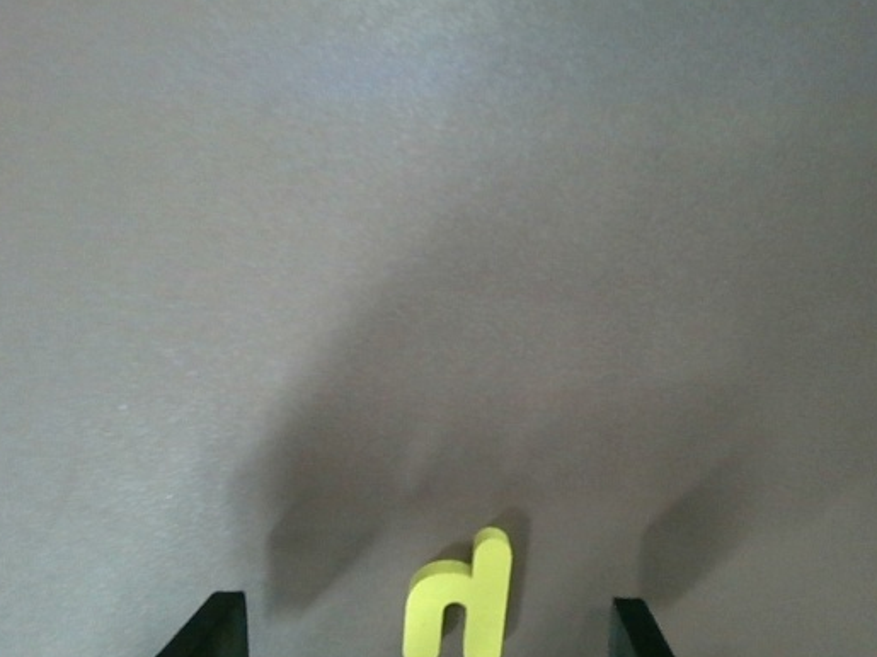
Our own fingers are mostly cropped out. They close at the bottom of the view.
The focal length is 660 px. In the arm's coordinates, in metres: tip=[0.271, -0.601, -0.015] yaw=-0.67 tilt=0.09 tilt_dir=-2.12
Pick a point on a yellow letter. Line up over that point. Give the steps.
Yellow letter: pixel (443, 584)
Going straight down, the gripper lands at: (428, 632)
Error right in the picture ~ 0.005 m
Error up in the picture ~ 0.019 m
Picture right, in the arm's axes = (cos(yaw), sin(yaw)) = (cos(-0.67), sin(-0.67)) = (0.784, -0.621)
Picture up, in the arm's axes = (-sin(yaw), cos(yaw)) = (0.621, 0.784)
Move = error right * picture right + error up * picture up = 0.005 * (0.784, -0.621) + 0.019 * (0.621, 0.784) = (0.016, 0.012) m
New position = tip + move = (0.271, -0.601) + (0.016, 0.012) = (0.287, -0.589) m
Length of the move = sqrt(0.016**2 + 0.012**2) = 0.02000 m
Lined up before moving (within 0.02 m)? 0.02000 >= 0.02, so no
